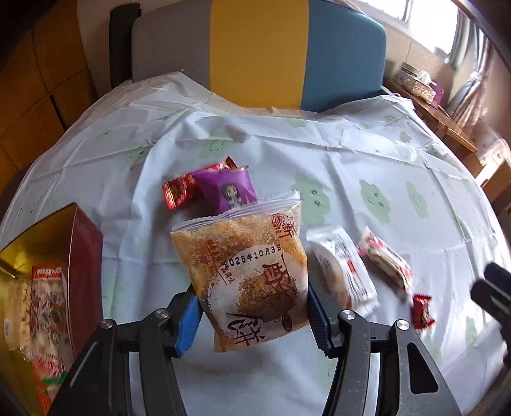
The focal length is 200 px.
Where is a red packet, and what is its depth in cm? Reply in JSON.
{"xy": [179, 188], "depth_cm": 18.0}
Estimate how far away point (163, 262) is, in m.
0.16
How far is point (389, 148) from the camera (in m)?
0.28
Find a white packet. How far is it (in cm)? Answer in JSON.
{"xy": [343, 270], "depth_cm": 14.4}
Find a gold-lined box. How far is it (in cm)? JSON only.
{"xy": [88, 256], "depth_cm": 12.5}
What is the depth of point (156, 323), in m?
0.07
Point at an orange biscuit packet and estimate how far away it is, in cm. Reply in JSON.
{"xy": [249, 275], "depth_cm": 9.1}
